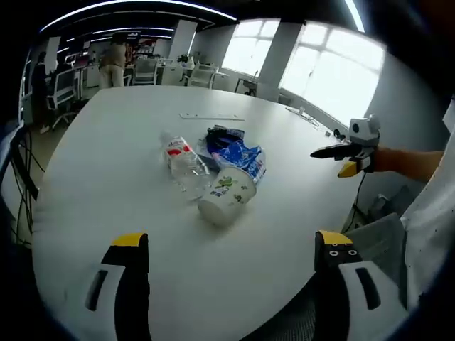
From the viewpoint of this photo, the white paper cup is 218 mm away.
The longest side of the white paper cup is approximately 99 mm.
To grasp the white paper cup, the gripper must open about 56 mm.
